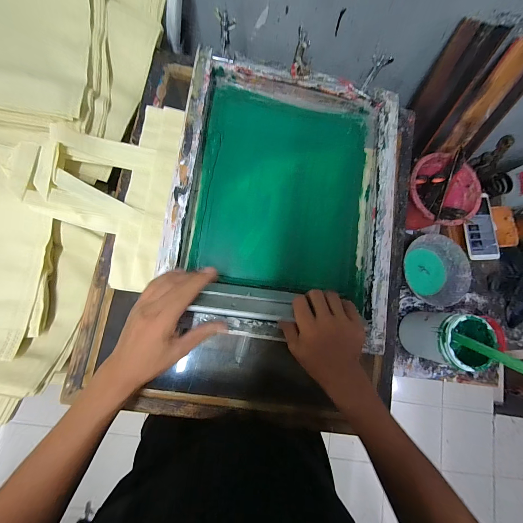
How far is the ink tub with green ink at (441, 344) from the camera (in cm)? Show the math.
Opposite edges: (401, 319), (497, 349)
Actual size ~ 20.5 cm
Size in the image = sqrt((497 - 401)**2 + (349 - 319)**2) = 101 px
Focal length ~ 250 px
Depth = focal length * actual size / size in the image = 250 * 20.5 / 101 = 50.7 cm
